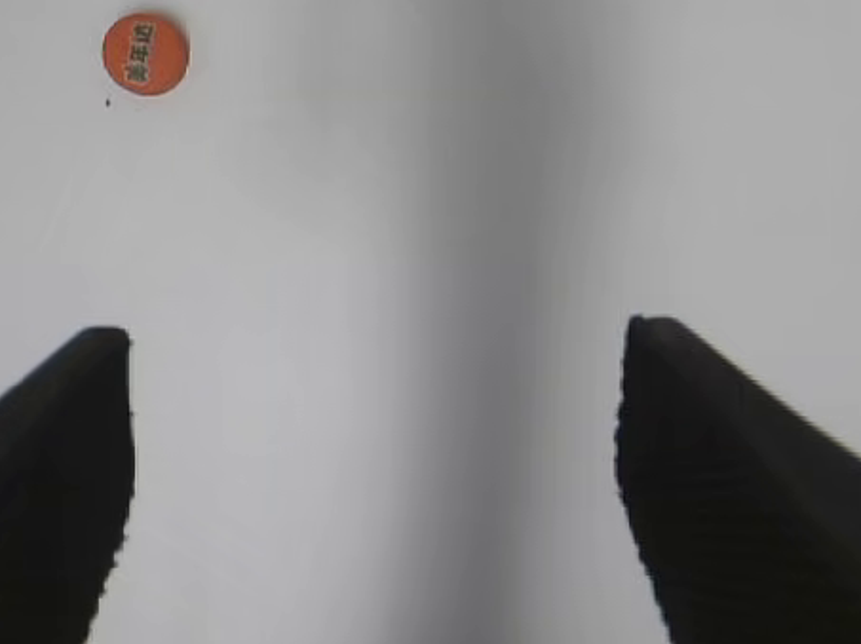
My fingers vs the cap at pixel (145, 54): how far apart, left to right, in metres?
Left 0.079 m.
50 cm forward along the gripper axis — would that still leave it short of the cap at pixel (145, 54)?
Nope.
